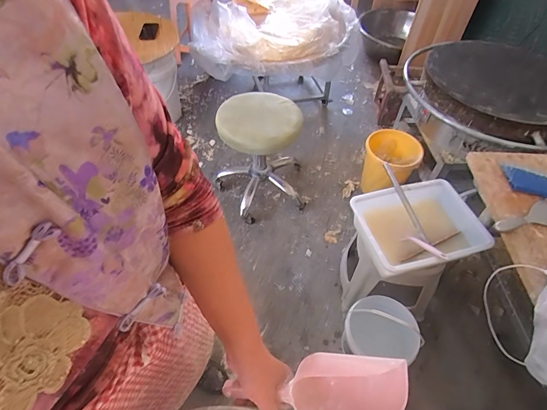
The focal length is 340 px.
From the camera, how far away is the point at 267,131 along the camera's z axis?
4.217 ft

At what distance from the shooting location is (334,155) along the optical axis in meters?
1.898

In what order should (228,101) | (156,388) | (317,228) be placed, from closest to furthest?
1. (156,388)
2. (228,101)
3. (317,228)

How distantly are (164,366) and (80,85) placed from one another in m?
0.403

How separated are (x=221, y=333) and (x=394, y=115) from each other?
5.770ft

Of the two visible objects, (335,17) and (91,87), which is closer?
(91,87)

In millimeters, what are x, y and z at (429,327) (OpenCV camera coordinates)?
(581, 456, 1272)

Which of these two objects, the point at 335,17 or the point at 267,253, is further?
the point at 335,17

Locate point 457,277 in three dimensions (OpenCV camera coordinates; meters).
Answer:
(0.724, 0.285, 1.340)

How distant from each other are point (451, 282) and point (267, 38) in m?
1.402

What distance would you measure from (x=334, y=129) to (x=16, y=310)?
1.937 m

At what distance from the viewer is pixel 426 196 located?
1.109 m

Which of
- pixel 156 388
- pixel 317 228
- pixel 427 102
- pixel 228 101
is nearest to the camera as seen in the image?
pixel 156 388

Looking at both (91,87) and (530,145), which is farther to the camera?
(530,145)

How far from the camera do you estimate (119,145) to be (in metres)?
0.233

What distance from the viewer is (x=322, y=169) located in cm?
178.0

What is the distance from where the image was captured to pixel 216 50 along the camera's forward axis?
1.658m

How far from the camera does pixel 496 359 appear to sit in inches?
45.51

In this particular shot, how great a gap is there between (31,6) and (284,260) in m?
1.320

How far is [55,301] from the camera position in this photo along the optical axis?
0.222 meters

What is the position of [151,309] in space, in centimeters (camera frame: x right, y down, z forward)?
(-9.5, 8.1, 26.7)

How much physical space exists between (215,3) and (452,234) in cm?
175.2

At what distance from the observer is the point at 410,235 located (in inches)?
41.71
